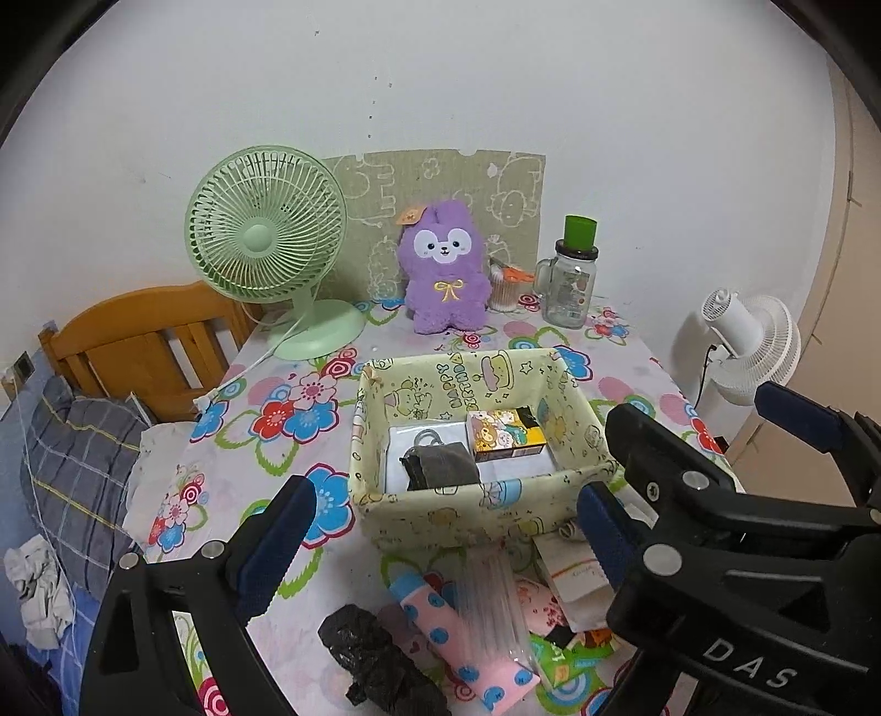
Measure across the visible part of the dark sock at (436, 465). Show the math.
Physical size ≈ 6.2 cm
Edges: (405, 469), (475, 462)
Size in the image = √((475 - 405)² + (469 - 462)²) = 70 px
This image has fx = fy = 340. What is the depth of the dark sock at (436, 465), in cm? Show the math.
Depth = focal length · physical size / size in the image = 340 · 6.2 / 70 = 30.1 cm
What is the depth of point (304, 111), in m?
0.390
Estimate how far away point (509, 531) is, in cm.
25.9
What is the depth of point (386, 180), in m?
0.498
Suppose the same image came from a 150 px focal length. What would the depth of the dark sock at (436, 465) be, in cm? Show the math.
Depth = focal length · physical size / size in the image = 150 · 6.2 / 70 = 13.3 cm
